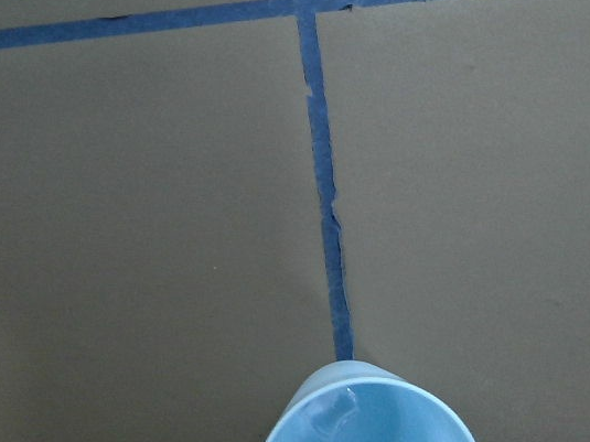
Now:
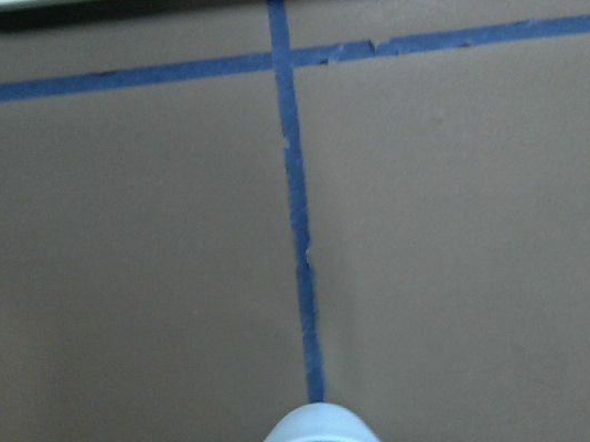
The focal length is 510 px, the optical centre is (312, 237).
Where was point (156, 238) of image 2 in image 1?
[172, 192]
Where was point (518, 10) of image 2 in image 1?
out of view
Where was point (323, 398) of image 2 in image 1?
[352, 356]
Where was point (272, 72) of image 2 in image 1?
[294, 17]
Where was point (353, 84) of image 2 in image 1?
[379, 29]
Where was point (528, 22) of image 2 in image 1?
out of view
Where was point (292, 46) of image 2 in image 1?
out of view
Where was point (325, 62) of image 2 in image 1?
[350, 7]
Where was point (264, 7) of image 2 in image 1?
out of view
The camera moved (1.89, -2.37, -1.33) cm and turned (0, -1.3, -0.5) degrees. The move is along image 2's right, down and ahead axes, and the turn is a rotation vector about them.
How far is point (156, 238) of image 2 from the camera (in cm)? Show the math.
Match in image 1: (172, 192)
Lens distortion: small
With the camera's turn undone = (172, 192) rotated by (0, 1.3, 0.5) degrees = (185, 191)
Shift in y = 191 - 238 = -47 px
Pixels from centre = 191 - 237 = -46 px
Depth = (focal length * move down - pixels from centre * move ahead) / shift = (510 * (-2.37) - (-46) * (-1.33)) / (-47) = (-1208.7 - 61.18) / (-47) = -1269.88 / (-47) = 27.0 cm
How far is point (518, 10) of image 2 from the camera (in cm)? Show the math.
Match in image 1: out of view, so can't triangulate
Depth ~ 27.3 cm
